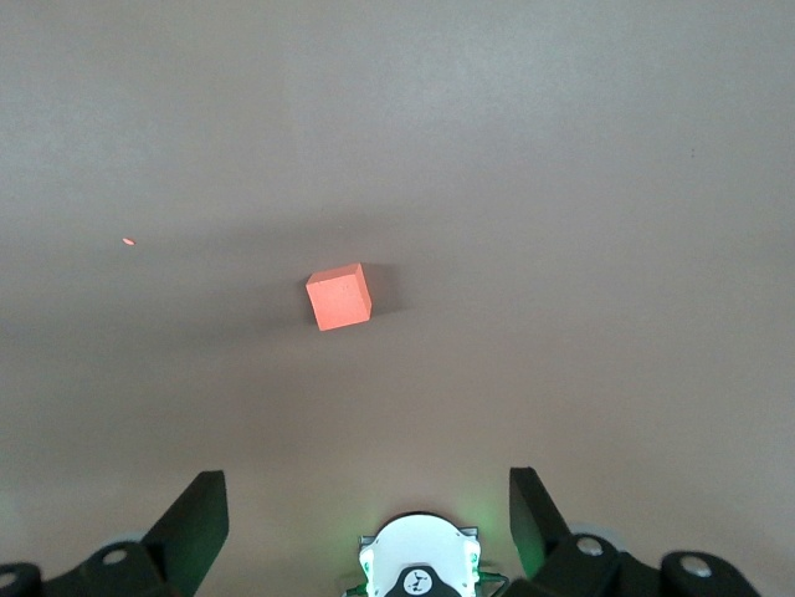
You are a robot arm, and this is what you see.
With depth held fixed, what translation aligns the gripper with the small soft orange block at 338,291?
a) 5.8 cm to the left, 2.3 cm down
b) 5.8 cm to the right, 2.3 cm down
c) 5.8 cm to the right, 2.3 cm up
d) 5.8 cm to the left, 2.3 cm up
d)
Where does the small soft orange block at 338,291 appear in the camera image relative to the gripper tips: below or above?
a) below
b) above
b)
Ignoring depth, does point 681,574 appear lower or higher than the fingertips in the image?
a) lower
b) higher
a)
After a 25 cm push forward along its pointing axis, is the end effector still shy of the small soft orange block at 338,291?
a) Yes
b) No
a)
